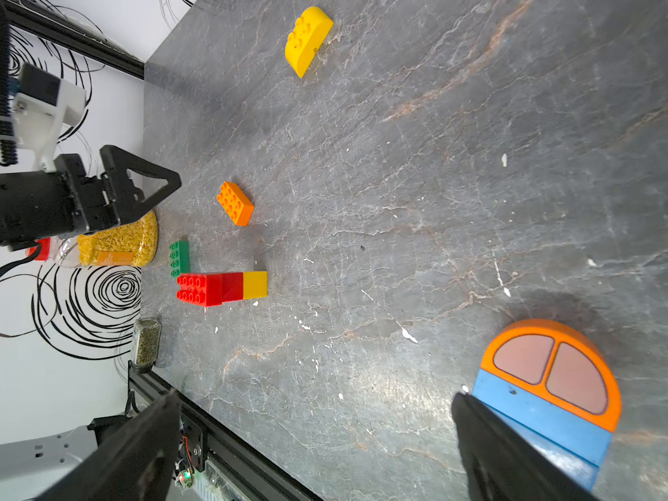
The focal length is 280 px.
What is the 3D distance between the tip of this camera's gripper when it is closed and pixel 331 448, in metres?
0.256

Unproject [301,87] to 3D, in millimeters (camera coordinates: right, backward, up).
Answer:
(-41, -342, 186)

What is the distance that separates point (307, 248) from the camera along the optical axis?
0.330 m

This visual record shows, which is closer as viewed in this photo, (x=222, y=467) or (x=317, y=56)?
(x=317, y=56)

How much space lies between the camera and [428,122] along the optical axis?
0.810 ft

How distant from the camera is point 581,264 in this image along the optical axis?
188 mm

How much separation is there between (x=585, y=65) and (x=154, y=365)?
78.5cm

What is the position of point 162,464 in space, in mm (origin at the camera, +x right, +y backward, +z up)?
(-52, -82, -61)

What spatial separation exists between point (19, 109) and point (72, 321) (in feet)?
1.907

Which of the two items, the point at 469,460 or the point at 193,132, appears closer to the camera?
the point at 469,460

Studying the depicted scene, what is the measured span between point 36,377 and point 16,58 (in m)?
0.642

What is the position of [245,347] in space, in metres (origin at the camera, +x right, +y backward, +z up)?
(-0.130, -0.400, -0.131)

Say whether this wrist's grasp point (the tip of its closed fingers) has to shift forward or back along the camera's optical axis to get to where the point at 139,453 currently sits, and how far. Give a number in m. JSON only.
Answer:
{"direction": "back", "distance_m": 0.025}

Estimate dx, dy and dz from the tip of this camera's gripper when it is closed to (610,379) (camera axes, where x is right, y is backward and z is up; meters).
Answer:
(0.148, -0.059, -0.012)

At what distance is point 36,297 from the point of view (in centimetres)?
57.1

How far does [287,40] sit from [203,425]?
1.801ft

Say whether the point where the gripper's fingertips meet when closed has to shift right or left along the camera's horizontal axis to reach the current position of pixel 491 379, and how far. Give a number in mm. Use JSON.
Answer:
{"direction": "right", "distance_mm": 106}

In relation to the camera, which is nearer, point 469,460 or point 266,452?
point 469,460

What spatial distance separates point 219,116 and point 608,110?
0.470m

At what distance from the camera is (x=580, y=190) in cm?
18.8

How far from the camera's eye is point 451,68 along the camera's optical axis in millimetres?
237

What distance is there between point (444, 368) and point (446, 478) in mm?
83

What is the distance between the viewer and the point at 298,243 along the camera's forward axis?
0.339 m

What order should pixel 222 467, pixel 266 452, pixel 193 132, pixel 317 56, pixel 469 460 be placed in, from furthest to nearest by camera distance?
pixel 193 132 → pixel 222 467 → pixel 266 452 → pixel 317 56 → pixel 469 460

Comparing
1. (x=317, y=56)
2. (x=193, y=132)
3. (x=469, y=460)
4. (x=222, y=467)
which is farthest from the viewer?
(x=193, y=132)

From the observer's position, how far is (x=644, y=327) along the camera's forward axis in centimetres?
17.0

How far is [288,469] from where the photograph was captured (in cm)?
34.3
